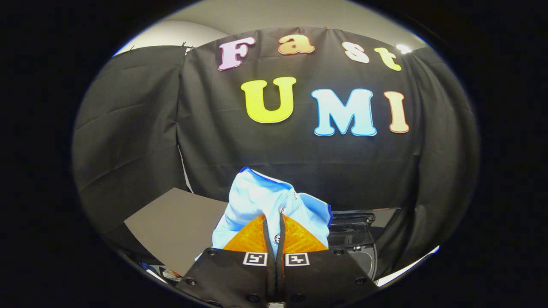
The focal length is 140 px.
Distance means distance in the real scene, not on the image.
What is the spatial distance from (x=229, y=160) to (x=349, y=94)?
86.4 cm

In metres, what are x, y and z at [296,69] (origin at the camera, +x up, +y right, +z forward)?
(0.576, 0.107, 0.631)

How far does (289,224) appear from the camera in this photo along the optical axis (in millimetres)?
111

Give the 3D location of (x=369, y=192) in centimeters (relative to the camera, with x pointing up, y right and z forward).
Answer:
(-27.2, 60.8, 73.6)

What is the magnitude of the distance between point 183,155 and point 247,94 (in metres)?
0.655

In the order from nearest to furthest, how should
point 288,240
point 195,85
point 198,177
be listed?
point 288,240 → point 195,85 → point 198,177

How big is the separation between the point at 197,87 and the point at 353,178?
1216mm

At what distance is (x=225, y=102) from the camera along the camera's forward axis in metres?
0.747

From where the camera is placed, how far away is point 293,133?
2.534ft

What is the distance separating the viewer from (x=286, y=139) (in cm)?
79.2

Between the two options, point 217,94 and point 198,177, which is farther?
point 198,177

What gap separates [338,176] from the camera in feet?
2.532

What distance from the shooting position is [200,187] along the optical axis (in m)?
0.903

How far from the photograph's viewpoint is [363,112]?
61.2 cm

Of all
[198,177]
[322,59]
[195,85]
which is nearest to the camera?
[322,59]

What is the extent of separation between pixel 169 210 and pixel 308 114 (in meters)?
0.821

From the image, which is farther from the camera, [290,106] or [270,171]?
[270,171]

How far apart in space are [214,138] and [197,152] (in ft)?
0.587

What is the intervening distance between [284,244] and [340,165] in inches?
29.95

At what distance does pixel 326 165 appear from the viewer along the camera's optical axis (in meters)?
0.774

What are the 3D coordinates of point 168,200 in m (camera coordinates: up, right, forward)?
(-0.191, -0.414, 0.369)

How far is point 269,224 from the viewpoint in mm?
112
